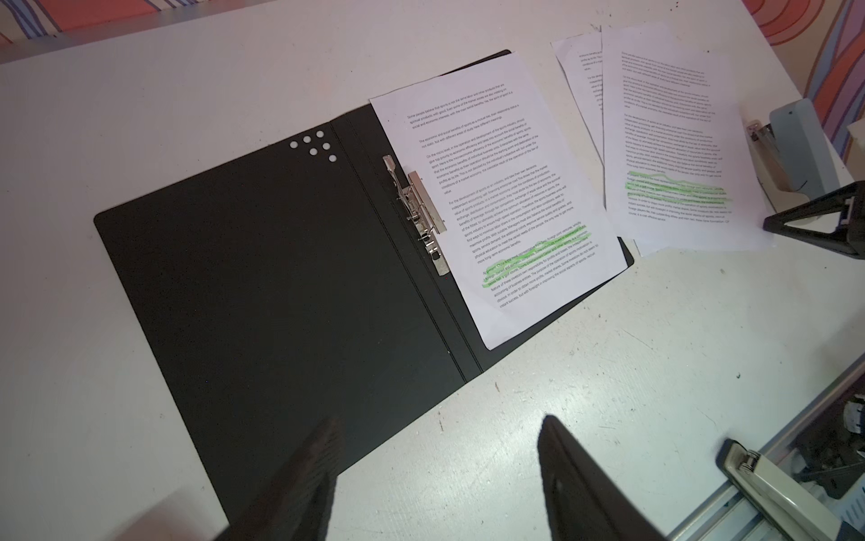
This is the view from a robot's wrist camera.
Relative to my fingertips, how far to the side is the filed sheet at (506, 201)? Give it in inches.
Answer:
Right by 3.5 inches.
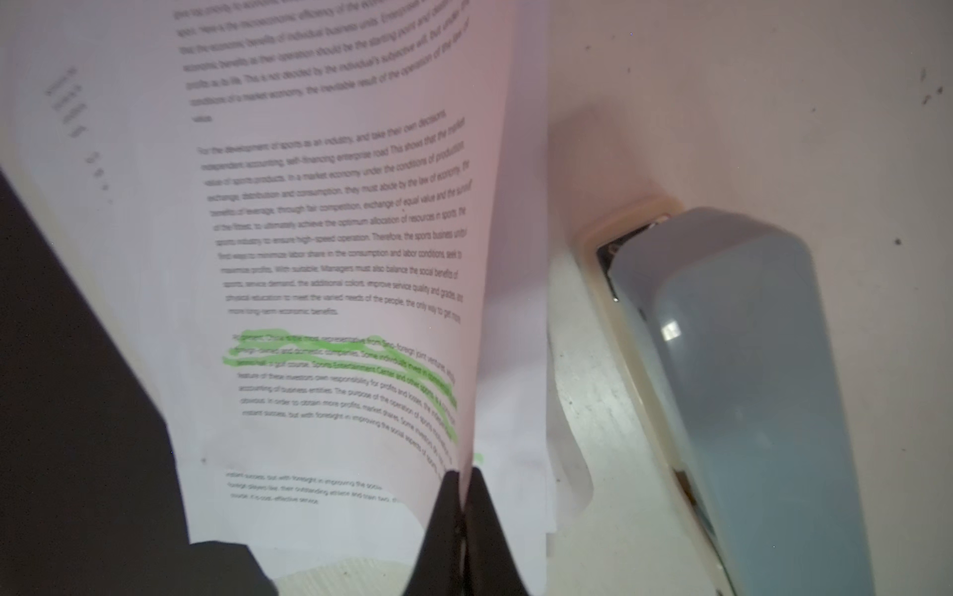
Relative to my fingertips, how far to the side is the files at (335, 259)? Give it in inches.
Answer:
Left by 2.2 inches.
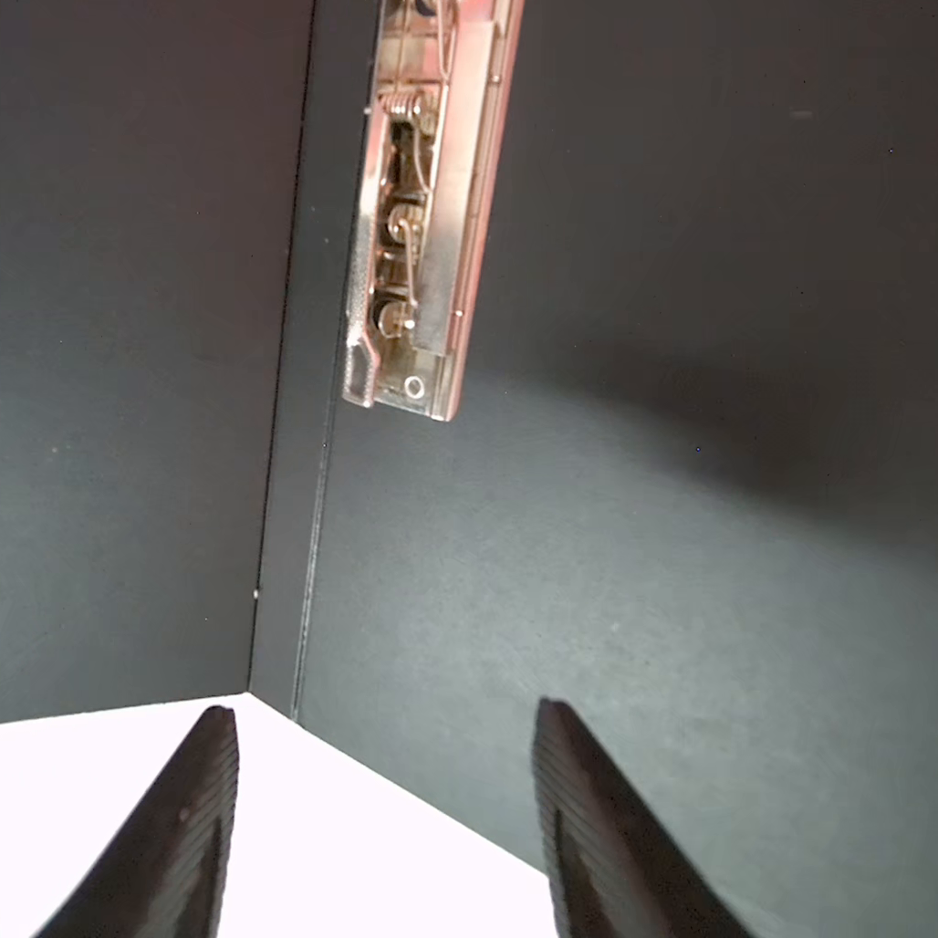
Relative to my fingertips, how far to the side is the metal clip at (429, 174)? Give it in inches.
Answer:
Right by 0.5 inches.
